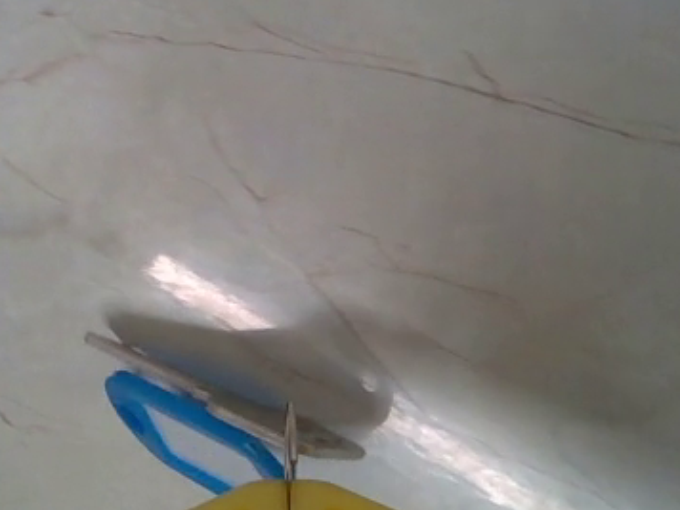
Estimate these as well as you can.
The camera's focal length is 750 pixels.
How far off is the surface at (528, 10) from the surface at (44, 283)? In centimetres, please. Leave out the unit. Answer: 9.6
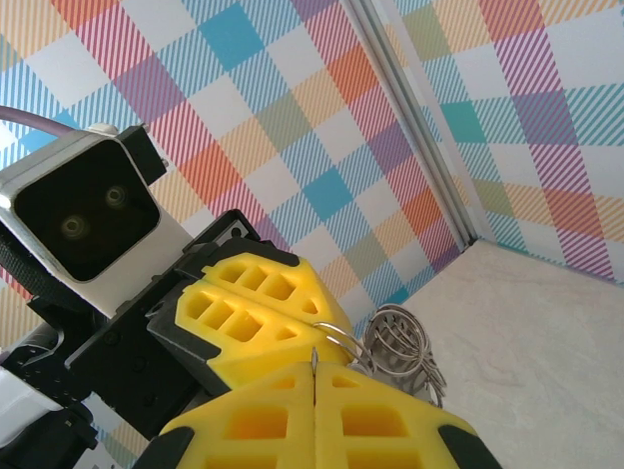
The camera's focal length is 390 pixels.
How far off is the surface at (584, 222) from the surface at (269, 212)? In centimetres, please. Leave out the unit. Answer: 55.8
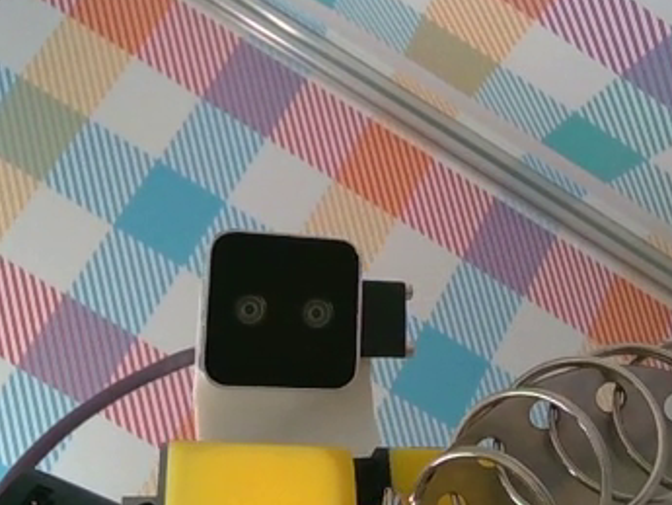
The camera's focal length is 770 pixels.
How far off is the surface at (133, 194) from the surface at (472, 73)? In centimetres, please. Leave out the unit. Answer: 38.5
